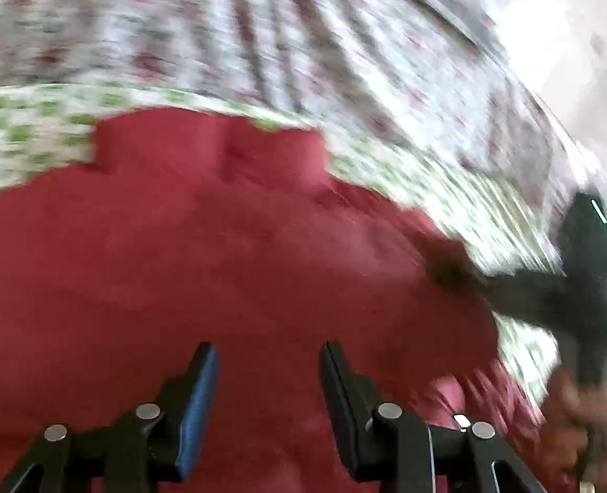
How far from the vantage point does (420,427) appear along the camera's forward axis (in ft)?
0.223

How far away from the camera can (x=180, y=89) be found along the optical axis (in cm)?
35.1

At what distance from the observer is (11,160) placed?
238mm

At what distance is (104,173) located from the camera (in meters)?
0.233

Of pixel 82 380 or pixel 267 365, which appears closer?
pixel 82 380

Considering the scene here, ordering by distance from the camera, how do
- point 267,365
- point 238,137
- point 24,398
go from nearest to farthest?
point 24,398
point 267,365
point 238,137

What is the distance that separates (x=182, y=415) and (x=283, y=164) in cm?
28.3

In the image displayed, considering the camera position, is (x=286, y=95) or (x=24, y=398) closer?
(x=24, y=398)

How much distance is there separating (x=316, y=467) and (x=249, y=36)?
444mm

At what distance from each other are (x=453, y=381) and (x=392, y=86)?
45.5cm

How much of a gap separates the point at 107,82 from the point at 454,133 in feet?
2.083

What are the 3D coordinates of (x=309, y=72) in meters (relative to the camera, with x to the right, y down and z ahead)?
(0.014, -0.250, 0.415)

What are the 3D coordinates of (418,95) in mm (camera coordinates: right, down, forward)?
(216, -277, 518)

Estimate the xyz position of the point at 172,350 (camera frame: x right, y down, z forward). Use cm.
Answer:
(-7.8, 6.2, 17.3)

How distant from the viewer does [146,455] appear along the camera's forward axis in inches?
2.15

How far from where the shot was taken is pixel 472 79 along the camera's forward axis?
0.554 meters

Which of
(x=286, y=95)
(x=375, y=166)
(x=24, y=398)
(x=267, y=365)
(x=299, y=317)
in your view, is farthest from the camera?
(x=375, y=166)

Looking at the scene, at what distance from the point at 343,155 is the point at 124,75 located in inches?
12.70

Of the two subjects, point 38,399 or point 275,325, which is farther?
point 275,325

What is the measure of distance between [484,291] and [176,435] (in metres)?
0.232

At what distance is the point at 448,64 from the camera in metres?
0.509

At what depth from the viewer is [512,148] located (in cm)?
66.5

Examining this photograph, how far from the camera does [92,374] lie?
13.9 cm
